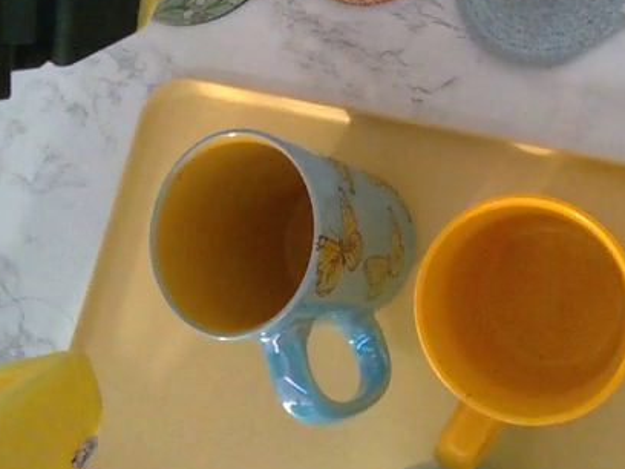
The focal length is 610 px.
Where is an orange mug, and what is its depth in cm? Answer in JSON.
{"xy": [530, 308], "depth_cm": 29.9}
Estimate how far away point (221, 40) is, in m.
0.419
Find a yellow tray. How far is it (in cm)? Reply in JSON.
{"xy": [199, 440], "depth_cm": 36.0}
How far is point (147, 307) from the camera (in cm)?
39.3
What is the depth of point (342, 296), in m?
0.261
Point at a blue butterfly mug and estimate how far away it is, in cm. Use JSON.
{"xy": [278, 239], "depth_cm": 34.9}
